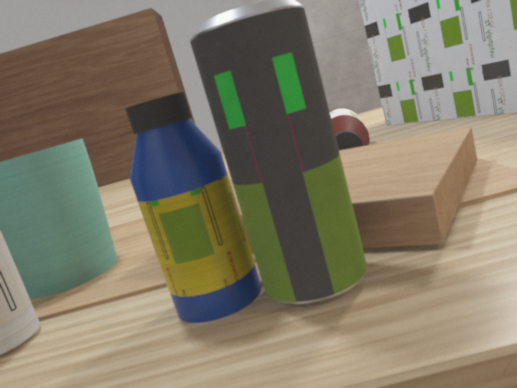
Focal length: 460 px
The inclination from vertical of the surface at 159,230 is 0°.
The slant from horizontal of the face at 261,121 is 90°.
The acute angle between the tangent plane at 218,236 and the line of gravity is 0°.
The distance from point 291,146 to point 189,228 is 6 cm.
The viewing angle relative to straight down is 78°.
